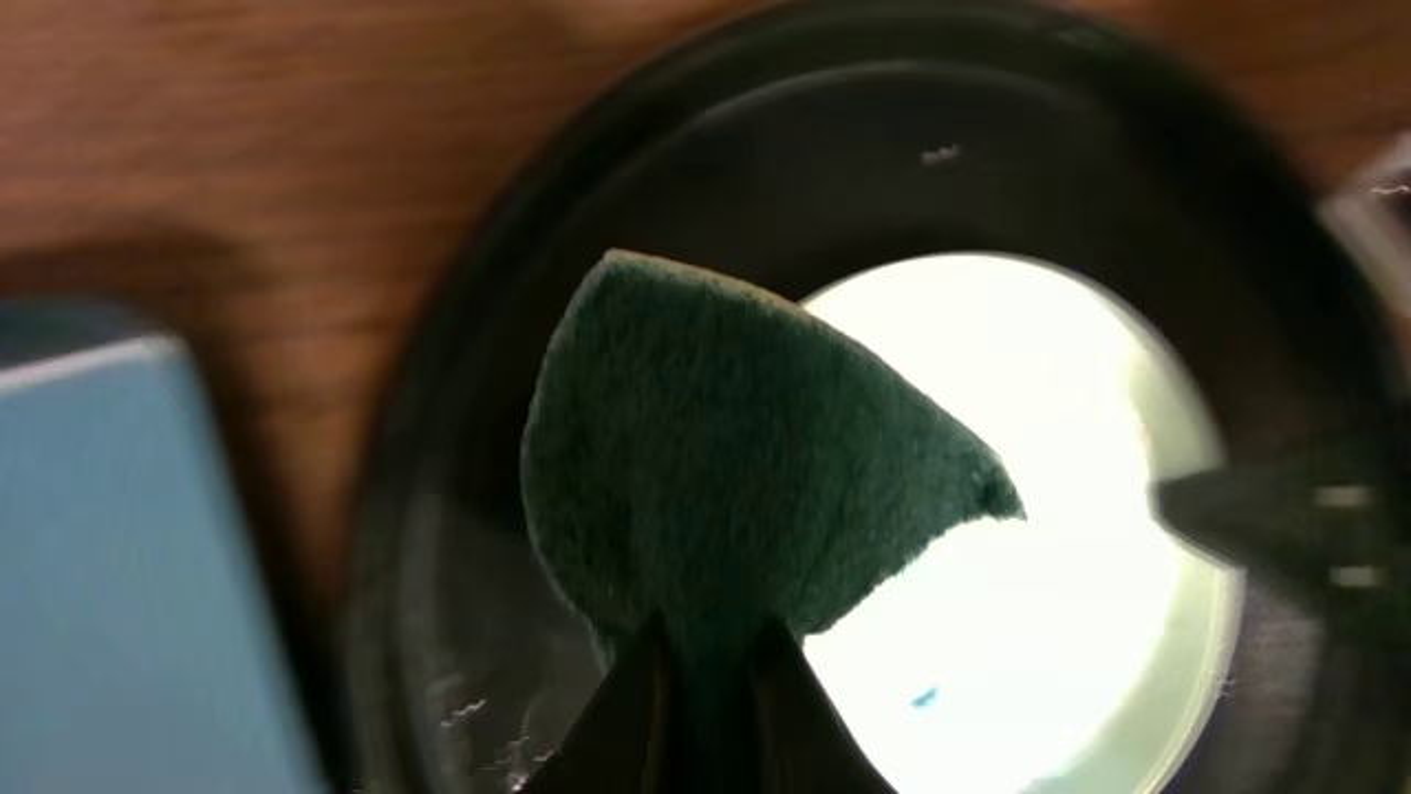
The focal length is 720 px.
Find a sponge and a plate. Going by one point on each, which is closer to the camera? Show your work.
Sponge: pixel (728, 462), depth: about 10.0 cm
Plate: pixel (1059, 596), depth: about 23.4 cm
Compare the depths: 10.0 < 23.4
Answer: sponge
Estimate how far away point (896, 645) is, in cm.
22.1
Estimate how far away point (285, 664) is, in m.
0.18
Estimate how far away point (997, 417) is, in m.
0.23
